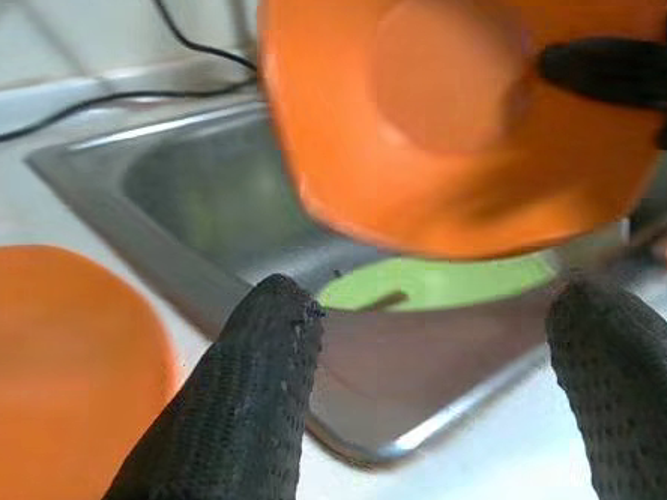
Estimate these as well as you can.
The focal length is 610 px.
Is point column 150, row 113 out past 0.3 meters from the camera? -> Yep
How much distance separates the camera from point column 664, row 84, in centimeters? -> From the viewpoint of this photo, point column 664, row 84 is 23.7 centimeters away.
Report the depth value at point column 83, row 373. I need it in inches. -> From the viewpoint of this photo, point column 83, row 373 is 9.0 inches away.
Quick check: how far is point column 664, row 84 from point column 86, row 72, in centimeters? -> The estimated distance from point column 86, row 72 to point column 664, row 84 is 50.0 centimeters.
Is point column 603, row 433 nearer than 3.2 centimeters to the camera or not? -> Nope
